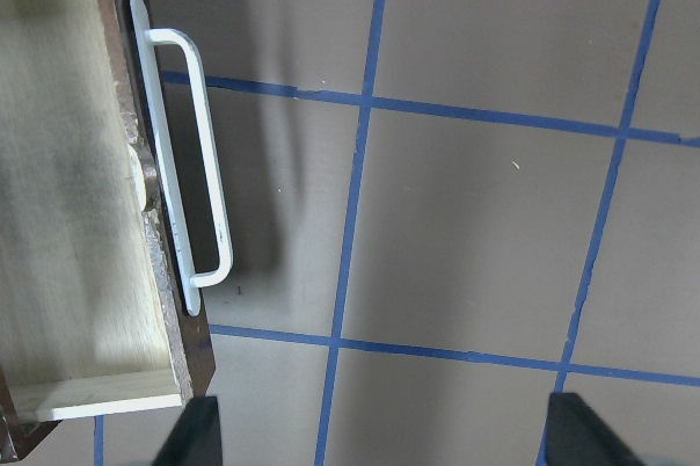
The drawer at (80, 328) sits 33.4 centimetres from the gripper's fingertips.
